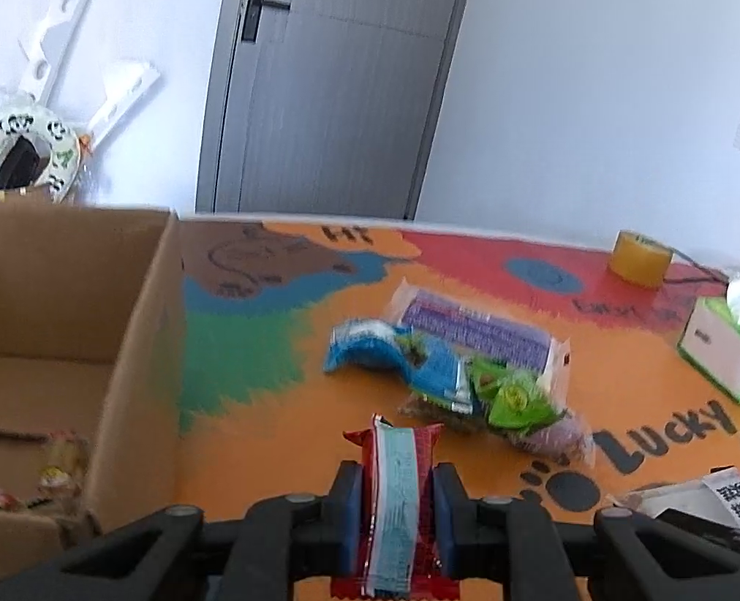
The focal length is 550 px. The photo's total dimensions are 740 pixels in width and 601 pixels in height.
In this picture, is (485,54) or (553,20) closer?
(553,20)

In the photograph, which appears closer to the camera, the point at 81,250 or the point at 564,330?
the point at 81,250

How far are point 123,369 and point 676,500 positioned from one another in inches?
8.55

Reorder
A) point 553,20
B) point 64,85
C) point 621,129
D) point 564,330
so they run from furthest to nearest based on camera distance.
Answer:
1. point 64,85
2. point 553,20
3. point 621,129
4. point 564,330

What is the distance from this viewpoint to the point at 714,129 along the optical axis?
0.898 meters

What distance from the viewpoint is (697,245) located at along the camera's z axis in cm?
95.6

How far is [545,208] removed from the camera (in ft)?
4.663

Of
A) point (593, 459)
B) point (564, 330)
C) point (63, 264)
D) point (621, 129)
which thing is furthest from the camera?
point (621, 129)

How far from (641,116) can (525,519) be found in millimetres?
1247

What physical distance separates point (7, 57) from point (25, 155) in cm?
41.5

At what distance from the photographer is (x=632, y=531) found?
83 millimetres

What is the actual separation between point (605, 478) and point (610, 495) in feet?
0.051

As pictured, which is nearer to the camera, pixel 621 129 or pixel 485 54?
pixel 621 129

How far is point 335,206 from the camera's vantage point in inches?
82.58

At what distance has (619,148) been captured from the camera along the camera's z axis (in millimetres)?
1161

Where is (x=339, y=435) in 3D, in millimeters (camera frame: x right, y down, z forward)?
(-17, 73, 289)

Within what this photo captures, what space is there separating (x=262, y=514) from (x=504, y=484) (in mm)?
212

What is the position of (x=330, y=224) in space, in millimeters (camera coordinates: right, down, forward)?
(-43, -84, 597)

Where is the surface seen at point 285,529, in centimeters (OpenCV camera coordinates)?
(-1.5, 3.9, 8.7)

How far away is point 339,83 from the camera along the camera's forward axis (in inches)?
73.55

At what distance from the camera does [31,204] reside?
0.800 feet

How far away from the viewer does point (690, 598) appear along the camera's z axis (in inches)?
2.22

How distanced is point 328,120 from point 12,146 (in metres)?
1.105
